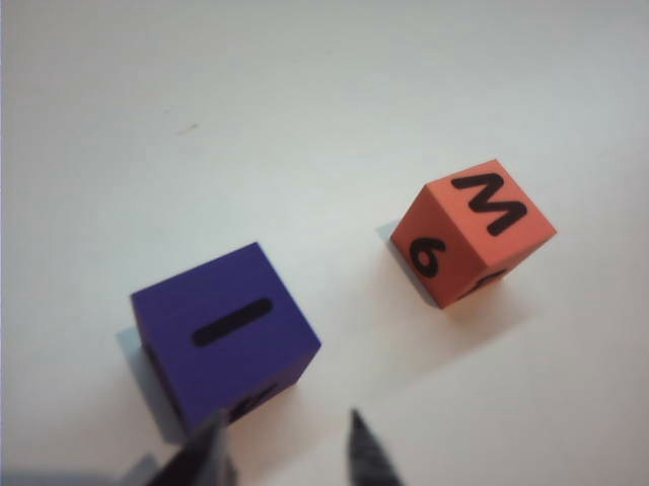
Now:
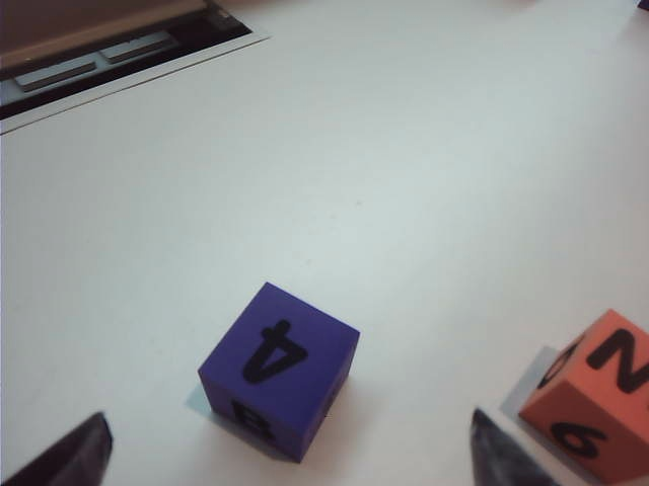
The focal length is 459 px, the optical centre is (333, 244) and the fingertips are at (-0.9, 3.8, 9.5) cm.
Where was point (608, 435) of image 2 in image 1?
[447, 245]
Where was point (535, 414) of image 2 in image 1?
[401, 236]
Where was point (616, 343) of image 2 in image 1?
[483, 180]
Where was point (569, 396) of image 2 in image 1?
[425, 205]
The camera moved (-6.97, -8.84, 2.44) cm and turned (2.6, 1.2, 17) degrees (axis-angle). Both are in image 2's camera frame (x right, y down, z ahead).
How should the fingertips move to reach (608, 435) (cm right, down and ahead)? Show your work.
Match in image 1: (447, 245)
Lens distortion: small
Corrected for the turn = (447, 245) rotated by (-2.6, -1.2, -17) degrees = (435, 234)
Shift in y = 234 - 435 = -201 px
Pixels from centre = 234 - 244 = -10 px
Depth = (focal length × move down - pixels from centre × move ahead) / shift = (459 × (-8.84) - (-10) × 2.44) / (-201) = (-4057.56 - (-24.4)) / (-201) = -4033.16 / (-201) = 20.1 cm
Right of the camera = (x - centre x) × depth / focal length = (608 - 333) × 20.1 / 459 = 12.0 cm
Down from the camera = (y - centre y) × depth / focal length = (435 - 244) × 20.1 / 459 = 8.4 cm
Offset = (right, down, depth) - fingertips = (12.0, 8.4, 20.1) - (-0.9, 3.8, 9.5) = (12.9, 4.6, 10.6) cm
Would closing now pinch that exact spot? no
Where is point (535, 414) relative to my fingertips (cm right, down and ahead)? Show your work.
Match in image 1: (401, 236)
Lens distortion: small
Corrected for the turn = (401, 236) rotated by (-2.6, -1.2, -17) degrees = (389, 238)
Shift in y = 238 - 414 = -176 px
Pixels from centre = 238 - 244 = -6 px
Depth = (focal length × move down - pixels from centre × move ahead) / shift = (459 × (-8.84) - (-6) × 2.44) / (-176) = (-4057.56 - (-14.64)) / (-176) = -4042.92 / (-176) = 23.0 cm
Right of the camera = (x - centre x) × depth / focal length = (535 - 333) × 23.0 / 459 = 10.1 cm
Down from the camera = (y - centre y) × depth / focal length = (414 - 244) × 23.0 / 459 = 8.5 cm
Offset = (right, down, depth) - fingertips = (10.1, 8.5, 23.0) - (-0.9, 3.8, 9.5) = (11.0, 4.7, 13.5) cm
Would closing now pinch that exact spot? no
